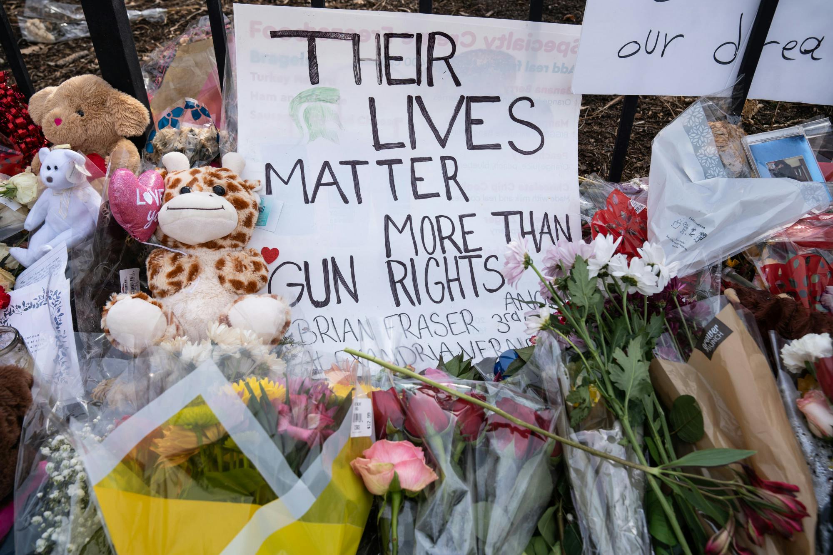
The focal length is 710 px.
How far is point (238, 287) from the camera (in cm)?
97.4
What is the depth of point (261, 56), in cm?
108.7
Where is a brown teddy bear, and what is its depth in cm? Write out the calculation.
Position in the image: (91, 121)
Edges: (31, 98), (140, 134)
Size in the image = sqrt((140 - 31)^2 + (134 - 98)^2) = 115 px
Physical size ≈ 17.3 cm
Depth = focal length * physical size / size in the image = 710 * 17.3 / 115 = 106.8 cm
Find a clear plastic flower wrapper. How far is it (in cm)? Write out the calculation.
Position in the image: (590, 471)
Edges: (539, 337), (632, 551)
Size in the image = sqrt((632 - 539)^2 + (551 - 337)^2) = 233 px
Physical size ≈ 23.8 cm
Depth = focal length * physical size / size in the image = 710 * 23.8 / 233 = 72.5 cm
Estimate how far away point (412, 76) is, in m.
1.13
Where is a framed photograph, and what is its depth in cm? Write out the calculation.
Position in the image: (783, 155)
Edges: (744, 143), (820, 169)
Size in the image = sqrt((820 - 744)^2 + (169 - 143)^2) = 80 px
Physical size ≈ 12.7 cm
Depth = focal length * physical size / size in the image = 710 * 12.7 / 80 = 112.7 cm
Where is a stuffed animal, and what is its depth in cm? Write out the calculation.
Position in the image: (200, 264)
Edges: (173, 337), (238, 154)
Size in the image = sqrt((238 - 173)^2 + (337 - 154)^2) = 194 px
Physical size ≈ 25.9 cm
Depth = focal length * physical size / size in the image = 710 * 25.9 / 194 = 94.8 cm
